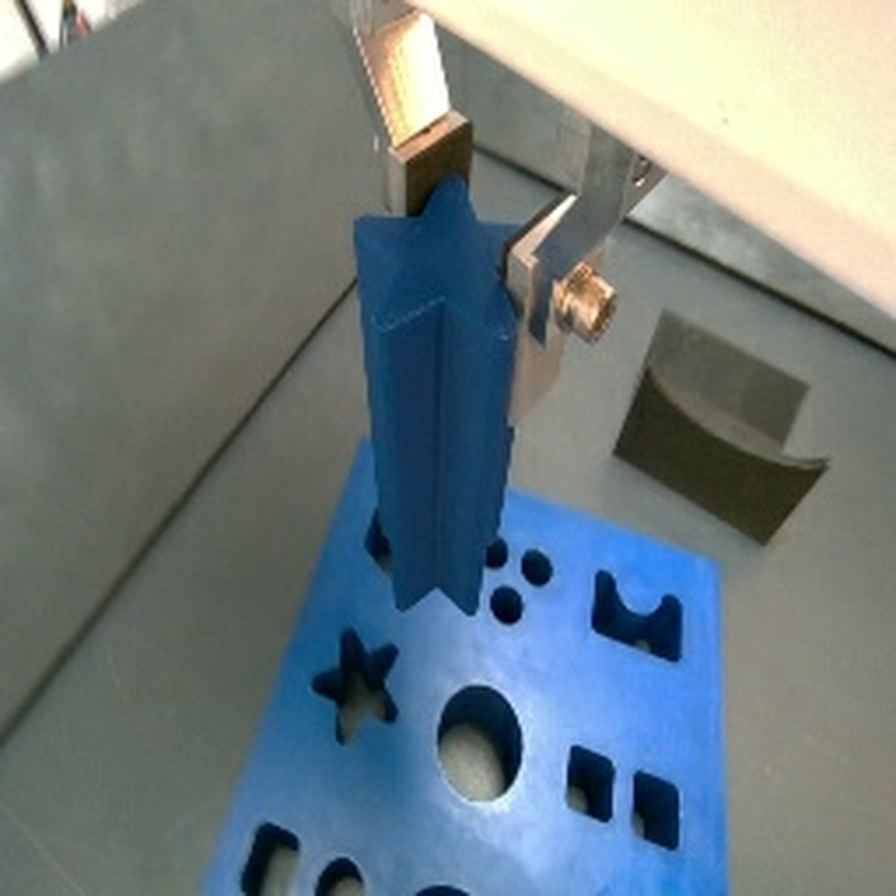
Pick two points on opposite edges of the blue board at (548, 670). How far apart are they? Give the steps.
Real size ≈ 23.6 cm
Opposite edges: (281, 670), (719, 670)
Size in the image = 719 - 281 = 438 px
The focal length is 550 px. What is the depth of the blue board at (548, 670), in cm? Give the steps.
Distance from the camera = focal length × real size / size in the image = 550 × 23.6 / 438 = 29.6 cm
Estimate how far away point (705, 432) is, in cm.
37.1
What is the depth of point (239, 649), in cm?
33.7
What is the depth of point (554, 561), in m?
0.323
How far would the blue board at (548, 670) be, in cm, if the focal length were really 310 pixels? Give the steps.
Distance from the camera = focal length × real size / size in the image = 310 × 23.6 / 438 = 16.7 cm
